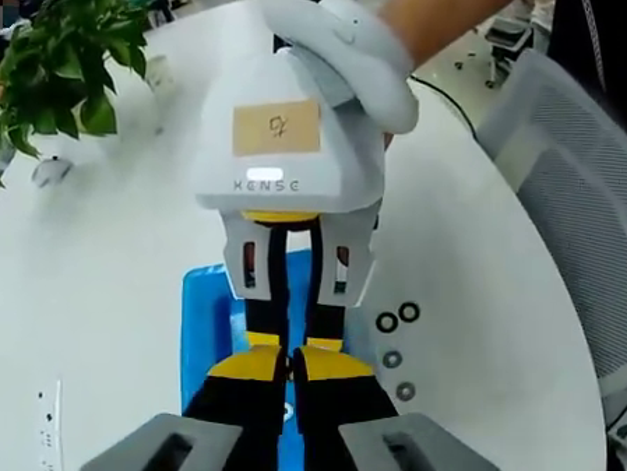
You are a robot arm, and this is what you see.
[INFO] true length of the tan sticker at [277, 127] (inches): 1
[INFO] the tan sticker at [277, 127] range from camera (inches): 3
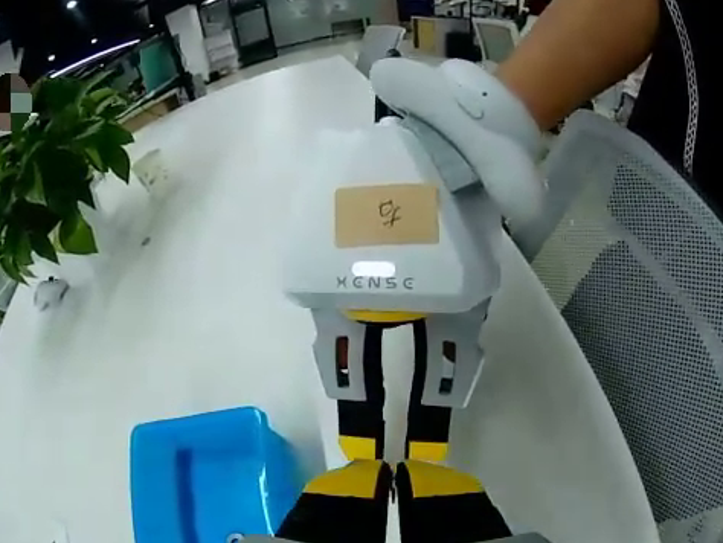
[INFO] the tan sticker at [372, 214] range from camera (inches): 3
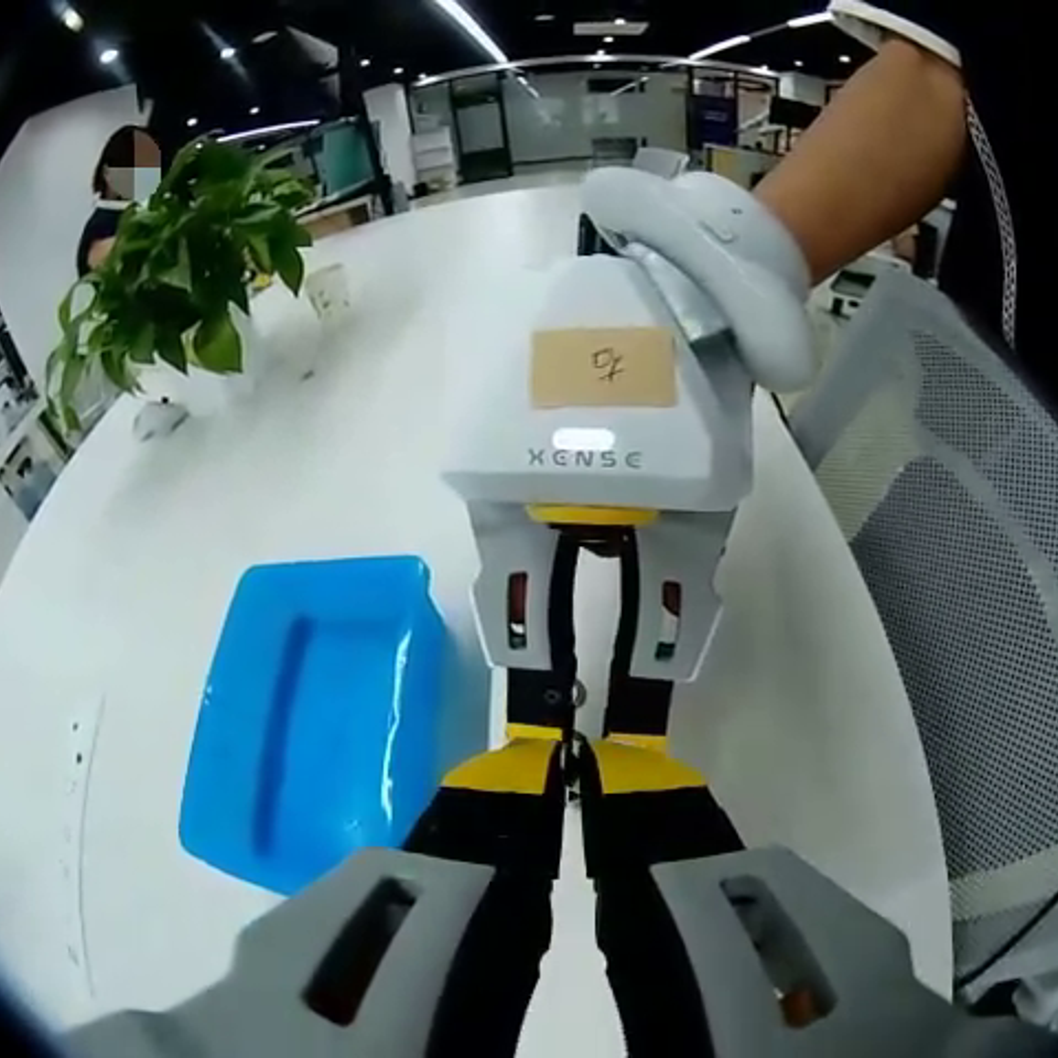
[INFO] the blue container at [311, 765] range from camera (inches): 8
